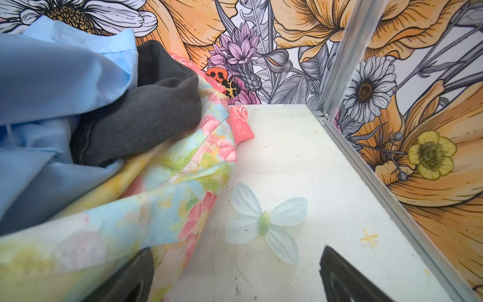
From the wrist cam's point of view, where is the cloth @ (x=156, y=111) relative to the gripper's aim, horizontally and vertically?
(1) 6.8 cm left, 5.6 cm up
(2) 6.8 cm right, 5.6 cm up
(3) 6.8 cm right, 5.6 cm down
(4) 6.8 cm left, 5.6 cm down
1
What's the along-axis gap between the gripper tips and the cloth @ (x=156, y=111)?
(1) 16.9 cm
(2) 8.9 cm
2
